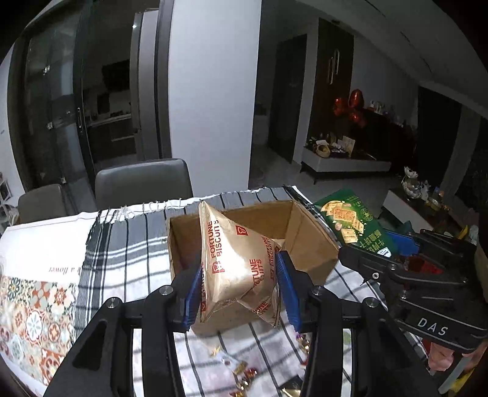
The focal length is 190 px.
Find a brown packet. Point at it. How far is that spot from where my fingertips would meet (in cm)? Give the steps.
Where the fingertips would meet: at (241, 256), depth ≈ 13.1 cm
Brown packet: at (238, 256), depth ≈ 9.1 cm
Forward = object depth - fingertip depth = 9.1 - 13.1 = -4.0 cm
Right of the fingertips ≈ -0.2 cm
Down from the fingertips ≈ -1.0 cm
Straight-line distance = √(forward² + right² + down²) = √((-4.0)² + (-0.2)² + (-1.0)²) = 4.1 cm
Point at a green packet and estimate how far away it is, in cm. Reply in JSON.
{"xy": [344, 213], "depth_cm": 14.4}
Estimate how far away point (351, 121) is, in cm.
219.1
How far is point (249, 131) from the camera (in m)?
1.311
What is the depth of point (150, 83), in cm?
97.1
